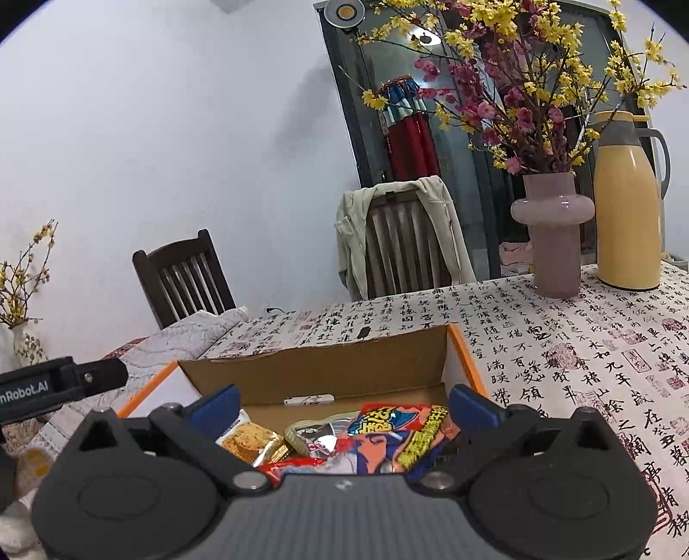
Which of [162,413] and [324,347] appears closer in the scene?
[162,413]

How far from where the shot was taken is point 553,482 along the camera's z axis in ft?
0.154

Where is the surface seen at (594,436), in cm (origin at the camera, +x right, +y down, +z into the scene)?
(6.9, 3.5, 6.4)

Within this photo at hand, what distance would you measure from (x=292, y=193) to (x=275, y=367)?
1658mm

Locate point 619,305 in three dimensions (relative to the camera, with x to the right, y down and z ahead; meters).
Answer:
(0.428, -0.008, 0.363)

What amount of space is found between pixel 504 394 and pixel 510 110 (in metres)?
0.418

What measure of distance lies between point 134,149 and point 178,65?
2.076 feet

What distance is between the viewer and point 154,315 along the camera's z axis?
2.915 feet

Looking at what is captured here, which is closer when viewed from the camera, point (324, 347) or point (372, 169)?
point (324, 347)

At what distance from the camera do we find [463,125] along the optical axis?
0.438m

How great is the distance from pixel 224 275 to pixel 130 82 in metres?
0.910

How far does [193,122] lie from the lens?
1162mm

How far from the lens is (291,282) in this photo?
1936 millimetres

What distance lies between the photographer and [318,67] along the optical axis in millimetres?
1587

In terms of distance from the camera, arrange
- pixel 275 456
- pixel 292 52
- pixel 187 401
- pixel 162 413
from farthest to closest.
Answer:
pixel 292 52
pixel 187 401
pixel 275 456
pixel 162 413

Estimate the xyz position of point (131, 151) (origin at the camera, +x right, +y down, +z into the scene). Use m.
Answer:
(-0.730, -0.542, 0.813)

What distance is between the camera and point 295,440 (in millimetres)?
266

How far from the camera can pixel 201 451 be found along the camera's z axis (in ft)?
0.209

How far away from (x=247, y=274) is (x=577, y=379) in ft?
4.798

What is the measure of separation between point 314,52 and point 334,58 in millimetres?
141

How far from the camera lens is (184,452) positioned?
0.208ft

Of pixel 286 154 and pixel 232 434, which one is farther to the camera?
pixel 286 154

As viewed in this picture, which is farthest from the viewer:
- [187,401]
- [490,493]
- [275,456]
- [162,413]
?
[187,401]
